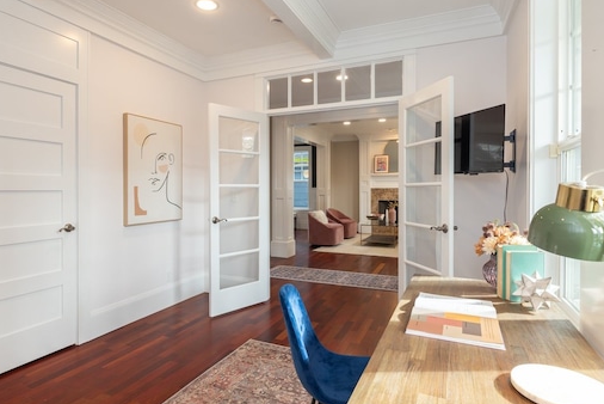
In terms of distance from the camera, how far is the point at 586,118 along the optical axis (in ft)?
4.21

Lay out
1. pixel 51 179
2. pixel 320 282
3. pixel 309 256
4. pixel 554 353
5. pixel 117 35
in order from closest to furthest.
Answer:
pixel 554 353 → pixel 51 179 → pixel 117 35 → pixel 320 282 → pixel 309 256

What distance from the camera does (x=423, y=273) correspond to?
120 inches

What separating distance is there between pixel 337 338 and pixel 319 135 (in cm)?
675

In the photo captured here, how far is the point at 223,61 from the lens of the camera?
13.2 feet

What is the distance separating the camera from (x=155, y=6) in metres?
2.88

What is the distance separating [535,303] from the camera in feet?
4.65

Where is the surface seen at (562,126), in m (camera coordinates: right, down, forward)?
(1.42, -0.42, 2.03)

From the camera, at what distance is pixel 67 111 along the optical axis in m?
2.63

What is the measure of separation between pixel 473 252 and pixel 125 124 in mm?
3302

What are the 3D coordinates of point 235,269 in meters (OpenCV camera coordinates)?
(-0.71, 0.71, 3.71)

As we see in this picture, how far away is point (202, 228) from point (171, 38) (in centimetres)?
210

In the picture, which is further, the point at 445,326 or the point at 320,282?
the point at 320,282

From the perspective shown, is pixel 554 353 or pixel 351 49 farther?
pixel 351 49

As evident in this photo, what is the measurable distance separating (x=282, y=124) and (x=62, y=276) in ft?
14.3

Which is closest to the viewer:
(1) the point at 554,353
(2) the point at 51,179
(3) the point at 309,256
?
(1) the point at 554,353

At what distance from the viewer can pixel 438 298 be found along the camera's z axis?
1.54 metres

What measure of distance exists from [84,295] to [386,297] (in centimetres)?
303

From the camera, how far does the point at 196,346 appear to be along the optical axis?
279cm

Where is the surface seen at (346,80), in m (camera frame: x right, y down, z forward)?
(0.45, -1.25, 3.65)

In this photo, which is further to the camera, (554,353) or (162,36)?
(162,36)

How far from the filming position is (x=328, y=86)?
147 inches

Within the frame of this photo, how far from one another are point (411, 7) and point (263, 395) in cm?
316
